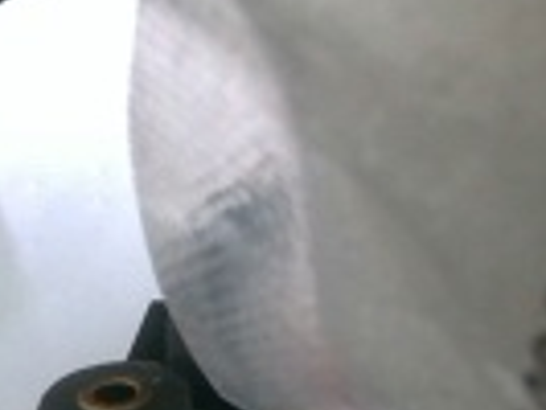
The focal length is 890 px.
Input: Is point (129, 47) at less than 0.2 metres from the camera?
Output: no
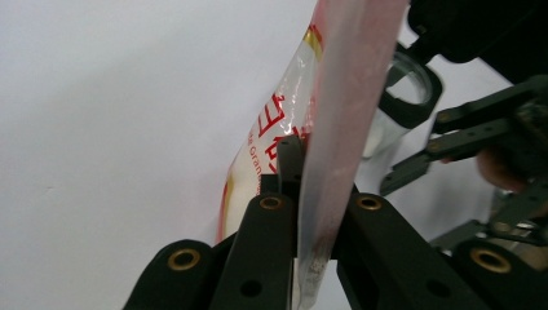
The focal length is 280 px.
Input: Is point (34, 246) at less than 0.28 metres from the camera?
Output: yes
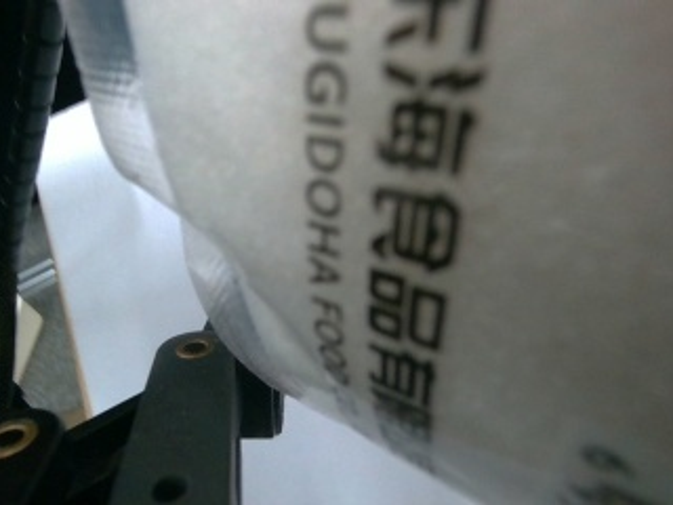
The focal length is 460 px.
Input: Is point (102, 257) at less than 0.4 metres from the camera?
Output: yes
